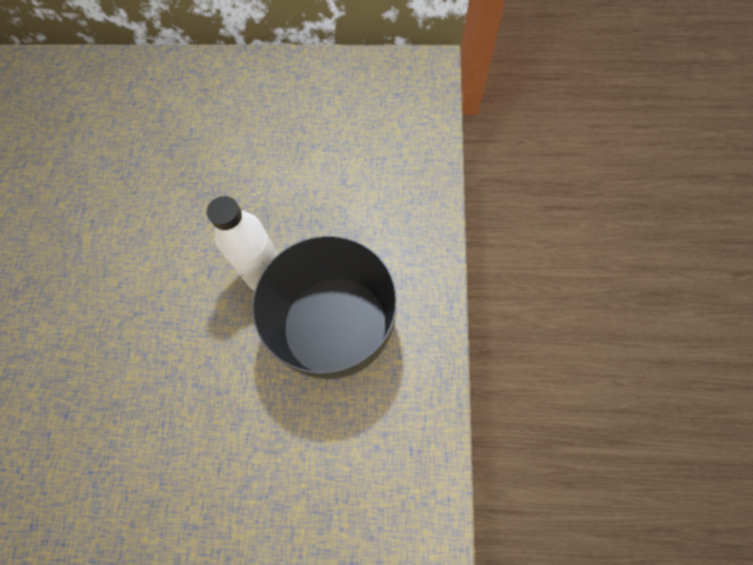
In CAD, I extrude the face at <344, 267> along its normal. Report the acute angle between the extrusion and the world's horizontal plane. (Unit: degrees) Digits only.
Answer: 13
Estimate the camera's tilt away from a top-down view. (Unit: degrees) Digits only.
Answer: 22
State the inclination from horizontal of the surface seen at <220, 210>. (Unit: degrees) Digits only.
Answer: 0
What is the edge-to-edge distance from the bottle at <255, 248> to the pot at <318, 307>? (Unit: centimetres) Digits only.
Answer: 1.4
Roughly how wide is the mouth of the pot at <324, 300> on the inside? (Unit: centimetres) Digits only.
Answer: 14.3
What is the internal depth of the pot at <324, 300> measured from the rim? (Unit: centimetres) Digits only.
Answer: 8.9
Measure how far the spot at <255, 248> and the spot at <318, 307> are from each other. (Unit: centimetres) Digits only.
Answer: 11.8
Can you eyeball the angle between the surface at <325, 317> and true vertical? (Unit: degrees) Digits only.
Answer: 90
